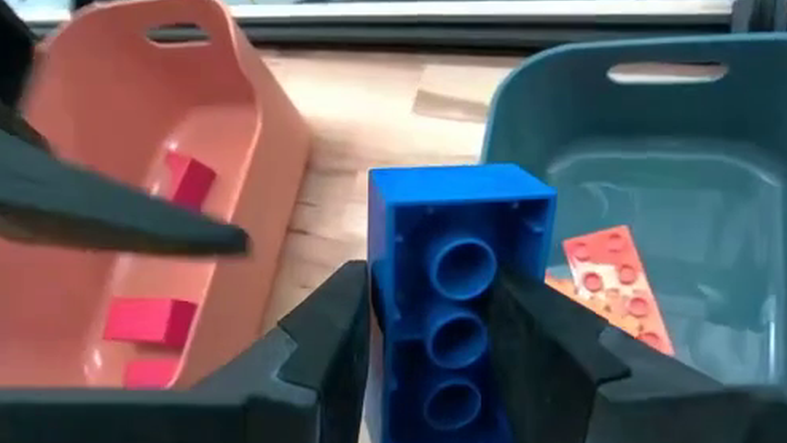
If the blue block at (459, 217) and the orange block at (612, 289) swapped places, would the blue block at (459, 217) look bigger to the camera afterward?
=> no
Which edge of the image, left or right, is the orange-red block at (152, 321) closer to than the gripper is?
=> left
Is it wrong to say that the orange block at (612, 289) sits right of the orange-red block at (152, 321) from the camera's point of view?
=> no
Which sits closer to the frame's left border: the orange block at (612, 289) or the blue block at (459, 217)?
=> the blue block
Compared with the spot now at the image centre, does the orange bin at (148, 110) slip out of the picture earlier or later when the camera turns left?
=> later
